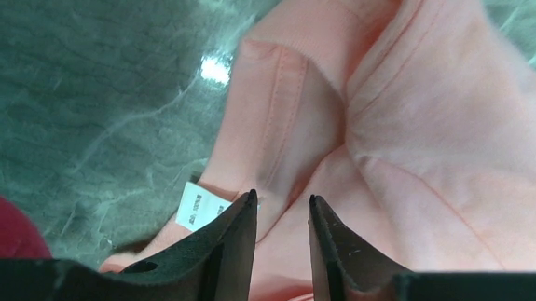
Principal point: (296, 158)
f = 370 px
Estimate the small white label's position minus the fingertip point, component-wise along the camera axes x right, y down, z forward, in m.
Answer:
(-0.040, 0.005, 0.024)
